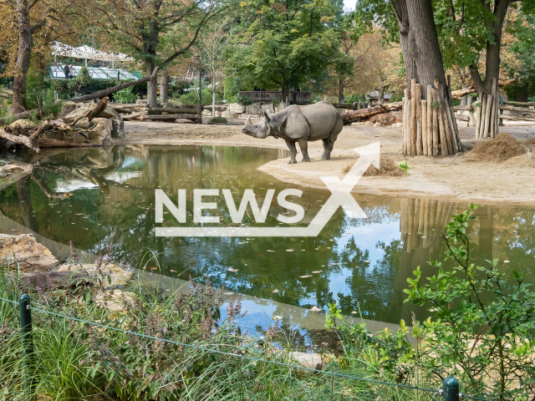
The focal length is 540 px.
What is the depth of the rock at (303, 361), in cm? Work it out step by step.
Opposite edges: (289, 357), (322, 361)
Physical size: about 22.7 cm
Size in pixels = sqrt((322 - 289)^2 + (361 - 357)^2) = 33 px
Depth = focal length * physical size / size in pixels = 540 * 22.7 / 33 = 371.5 cm
